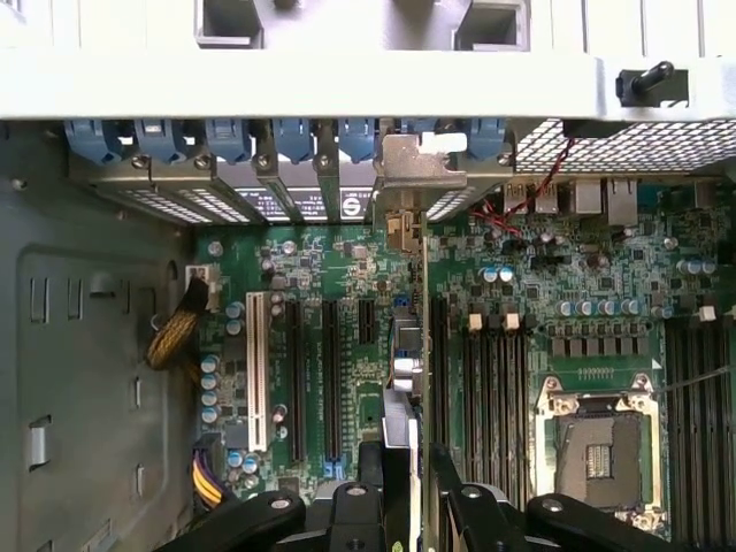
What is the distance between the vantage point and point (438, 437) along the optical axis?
25.8 cm

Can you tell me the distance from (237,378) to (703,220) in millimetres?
296

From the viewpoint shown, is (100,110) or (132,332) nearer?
(100,110)

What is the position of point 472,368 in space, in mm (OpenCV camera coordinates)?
(61, 50, 261)

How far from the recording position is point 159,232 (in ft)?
0.740

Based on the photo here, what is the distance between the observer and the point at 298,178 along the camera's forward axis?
167 mm

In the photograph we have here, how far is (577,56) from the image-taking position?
0.114 metres

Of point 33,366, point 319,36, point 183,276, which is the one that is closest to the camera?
point 33,366

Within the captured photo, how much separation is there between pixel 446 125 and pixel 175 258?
166 mm

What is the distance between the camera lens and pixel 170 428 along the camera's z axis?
23.3 centimetres

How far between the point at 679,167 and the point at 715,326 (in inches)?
4.02

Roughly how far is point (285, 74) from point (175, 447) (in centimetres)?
20.4

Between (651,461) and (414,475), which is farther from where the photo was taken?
(651,461)

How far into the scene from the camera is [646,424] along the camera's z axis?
271mm

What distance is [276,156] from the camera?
0.152m

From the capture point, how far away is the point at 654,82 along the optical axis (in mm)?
111

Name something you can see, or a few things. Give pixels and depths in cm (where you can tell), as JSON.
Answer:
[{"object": "processor socket", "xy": [598, 442], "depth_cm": 26.5}, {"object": "gpu", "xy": [420, 346]}]

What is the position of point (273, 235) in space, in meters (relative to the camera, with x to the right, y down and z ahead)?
(-0.054, -0.027, 0.262)
